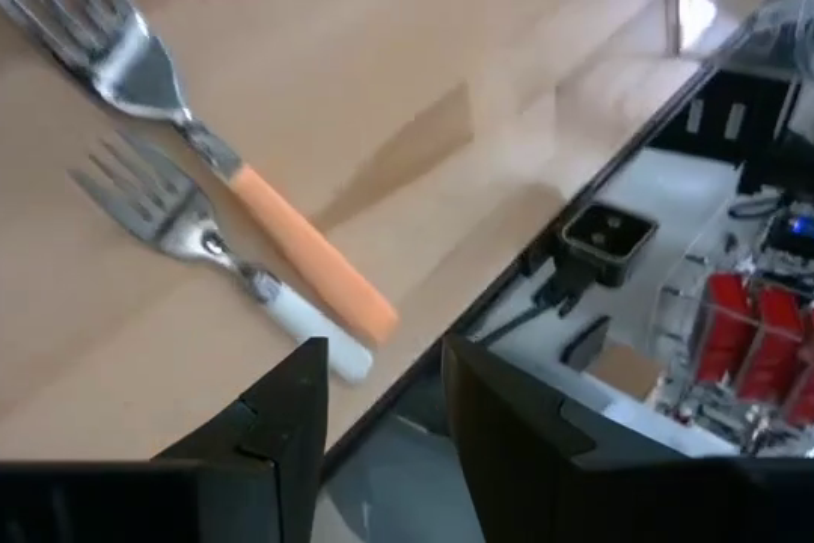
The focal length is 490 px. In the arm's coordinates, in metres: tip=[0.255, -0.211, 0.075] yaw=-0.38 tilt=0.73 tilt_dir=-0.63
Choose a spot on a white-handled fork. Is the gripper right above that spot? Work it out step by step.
White-handled fork: at (199, 248)
Where the gripper would land: (205, 236)
Error right in the picture ≈ -0.003 m
Error up in the picture ≈ -0.004 m
Picture right, in the arm's axes = (cos(yaw), sin(yaw)) = (cos(-0.38), sin(-0.38)) = (0.929, -0.371)
Picture up, in the arm's axes = (-sin(yaw), cos(yaw)) = (0.371, 0.929)
Move = error right × picture right + error up × picture up = -0.003 × (0.929, -0.371) + (-0.004) × (0.371, 0.929) = (-0.004, -0.003) m
New position = tip + move = (0.255, -0.211) + (-0.004, -0.003) = (0.251, -0.214) m
Length of the move = √((-0.004)² + (-0.003)²) = 0.005 m
Lined up (within 0.02 m)? 0.005 < 0.02, so yes
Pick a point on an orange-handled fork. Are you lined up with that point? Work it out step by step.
Orange-handled fork: at (237, 172)
Where the gripper would land: (205, 236)
Error right in the picture ≈ 0.015 m
Error up in the picture ≈ 0.019 m
Picture right, in the arm's axes = (cos(yaw), sin(yaw)) = (cos(-0.38), sin(-0.38)) = (0.929, -0.371)
Picture up, in the arm's axes = (-sin(yaw), cos(yaw)) = (0.371, 0.929)
Move = error right × picture right + error up × picture up = 0.015 × (0.929, -0.371) + 0.019 × (0.371, 0.929) = (0.021, 0.012) m
New position = tip + move = (0.255, -0.211) + (0.021, 0.012) = (0.276, -0.199) m
Length of the move = √(0.021² + 0.012²) = 0.024 m
Lined up (within 0.02 m)? 0.024 ≥ 0.02, so no
